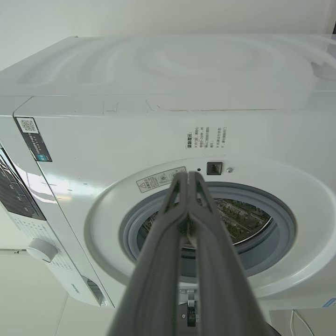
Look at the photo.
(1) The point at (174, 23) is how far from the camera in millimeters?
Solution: roughly 713 millimeters
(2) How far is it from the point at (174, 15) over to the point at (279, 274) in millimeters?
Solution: roughly 788 millimeters
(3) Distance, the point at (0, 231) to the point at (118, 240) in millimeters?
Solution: roughly 1246 millimeters
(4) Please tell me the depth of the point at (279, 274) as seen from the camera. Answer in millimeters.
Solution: roughly 527 millimeters
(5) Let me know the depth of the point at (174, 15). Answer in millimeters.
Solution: roughly 702 millimeters
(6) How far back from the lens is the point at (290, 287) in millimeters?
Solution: roughly 524 millimeters
